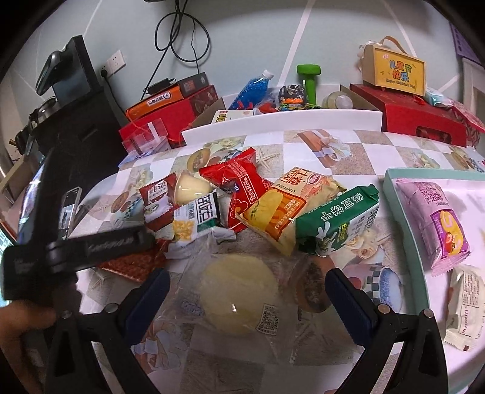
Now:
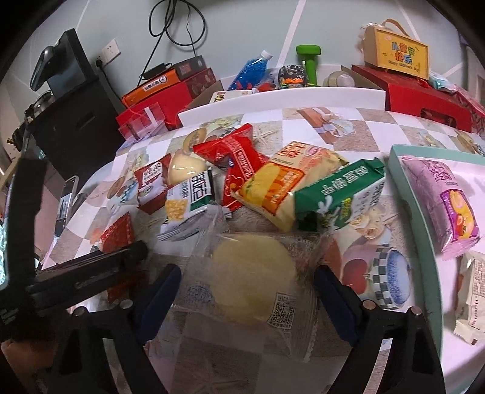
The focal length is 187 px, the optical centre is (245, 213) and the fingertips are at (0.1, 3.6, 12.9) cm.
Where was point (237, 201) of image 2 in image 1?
[241, 223]
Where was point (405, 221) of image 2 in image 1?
[398, 241]
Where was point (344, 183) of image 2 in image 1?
[341, 209]
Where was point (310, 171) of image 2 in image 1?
[311, 199]
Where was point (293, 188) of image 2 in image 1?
[295, 215]
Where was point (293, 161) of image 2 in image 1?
[295, 189]
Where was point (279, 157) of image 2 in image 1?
[282, 183]
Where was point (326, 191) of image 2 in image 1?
[324, 217]
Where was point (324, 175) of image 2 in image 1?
[323, 202]
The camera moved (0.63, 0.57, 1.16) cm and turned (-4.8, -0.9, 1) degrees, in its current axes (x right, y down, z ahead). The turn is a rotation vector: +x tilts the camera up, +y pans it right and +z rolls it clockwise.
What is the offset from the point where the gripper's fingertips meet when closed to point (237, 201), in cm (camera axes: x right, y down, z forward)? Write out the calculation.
In image 1: (241, 223)
Lens distortion: small
Corrected for the turn = (241, 223) rotated by (4.8, 0.9, -1) degrees = (244, 207)
Parallax in x = 244 − 237 = 7 px, too small to triangulate
Estimated depth ≈ 16.3 cm
Right of the camera = (x − centre x) × depth / focal length = (237 − 245) × 16.3 / 187 = -0.7 cm
Down from the camera = (y − centre y) × depth / focal length = (201 − 213) × 16.3 / 187 = -1.0 cm
From the fingertips = (right, down, depth) − fingertips = (-0.7, -1.0, 16.3) − (0.1, 3.6, 12.9) = (-0.8, -4.6, 3.4) cm
Between the fingers? no
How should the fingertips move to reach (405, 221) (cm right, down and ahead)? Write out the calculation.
In image 1: (398, 241)
Lens distortion: too large to triangulate
Estimated depth ≈ 11.9 cm
Right of the camera ≈ 14.0 cm
Down from the camera ≈ 0.6 cm
From the fingertips = (right, down, depth) − fingertips = (14.0, 0.6, 11.9) − (0.1, 3.6, 12.9) = (13.9, -3.0, -1.0) cm
Between the fingers? no
